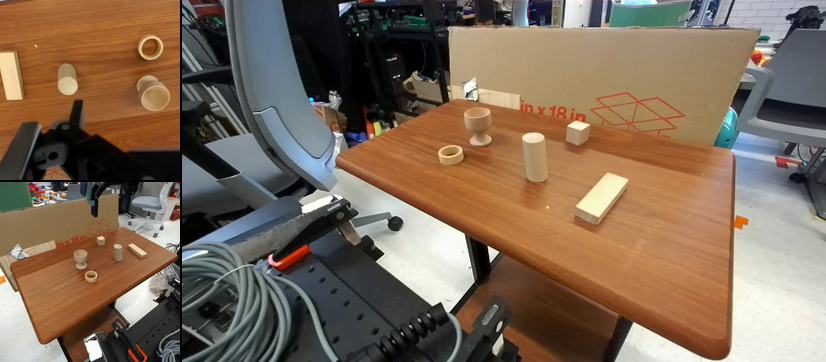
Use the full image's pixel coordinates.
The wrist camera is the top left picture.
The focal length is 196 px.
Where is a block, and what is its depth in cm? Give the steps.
Location: (10, 76)
Edges: (6, 51), (15, 100)
Apparent size = √((15 − 6)² + (100 − 51)²) = 50 px
Physical size ≈ 9.4 cm
Distance from the camera = focal length × physical size / apparent size = 196 × 9.4 / 50 = 36.8 cm
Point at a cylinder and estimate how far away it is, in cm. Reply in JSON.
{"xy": [67, 80], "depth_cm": 31.0}
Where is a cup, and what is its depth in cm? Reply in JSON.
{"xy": [155, 97], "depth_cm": 34.0}
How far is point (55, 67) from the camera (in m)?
0.370
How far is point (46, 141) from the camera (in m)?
0.111
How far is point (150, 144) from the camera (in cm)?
44.8
